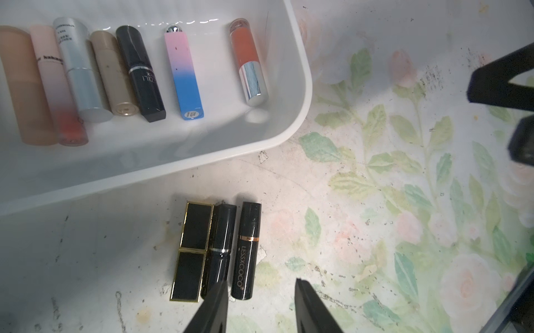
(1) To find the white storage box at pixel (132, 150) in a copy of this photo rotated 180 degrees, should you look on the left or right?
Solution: right
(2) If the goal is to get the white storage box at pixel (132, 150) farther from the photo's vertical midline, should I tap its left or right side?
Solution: right
